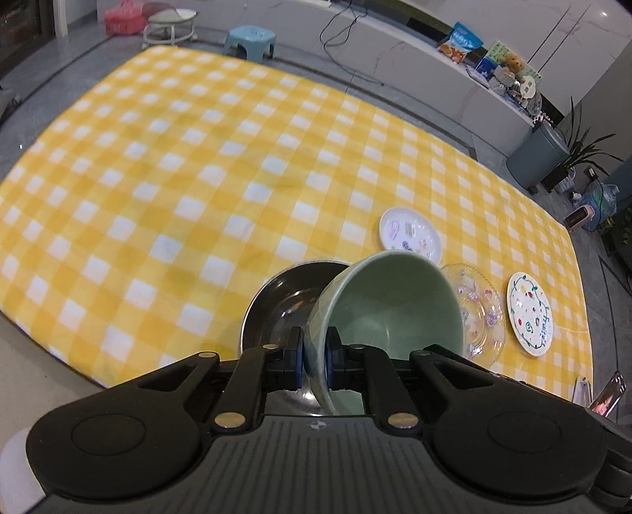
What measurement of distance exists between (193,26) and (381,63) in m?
1.016

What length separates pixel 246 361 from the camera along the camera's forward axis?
3.59 inches

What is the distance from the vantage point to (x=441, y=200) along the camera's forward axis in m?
0.423

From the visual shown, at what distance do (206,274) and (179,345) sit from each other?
74 mm

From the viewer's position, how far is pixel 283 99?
423mm

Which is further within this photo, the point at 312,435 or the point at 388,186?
the point at 388,186

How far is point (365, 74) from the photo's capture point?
4.380 feet

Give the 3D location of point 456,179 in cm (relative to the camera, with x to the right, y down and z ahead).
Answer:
(24.4, -14.9, 46.3)

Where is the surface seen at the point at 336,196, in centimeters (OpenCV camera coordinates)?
(2.4, -8.4, 35.8)

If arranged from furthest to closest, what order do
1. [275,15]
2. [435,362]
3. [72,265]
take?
[275,15], [72,265], [435,362]

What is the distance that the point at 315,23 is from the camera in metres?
1.133

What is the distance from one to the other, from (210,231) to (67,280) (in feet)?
0.546

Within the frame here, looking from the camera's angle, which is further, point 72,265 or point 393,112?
point 393,112

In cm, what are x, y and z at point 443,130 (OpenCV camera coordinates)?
(65.2, -69.0, 130.8)

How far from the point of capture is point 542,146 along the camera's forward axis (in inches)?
44.74

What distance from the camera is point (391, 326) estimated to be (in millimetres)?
173

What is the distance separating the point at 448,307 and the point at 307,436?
12.1cm

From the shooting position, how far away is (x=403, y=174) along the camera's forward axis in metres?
0.420

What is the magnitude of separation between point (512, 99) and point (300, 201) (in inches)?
66.86

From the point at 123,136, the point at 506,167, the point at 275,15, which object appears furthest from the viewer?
the point at 506,167

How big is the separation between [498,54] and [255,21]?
1.363 meters

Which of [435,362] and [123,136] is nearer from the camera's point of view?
[435,362]

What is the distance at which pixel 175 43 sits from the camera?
41.60 inches
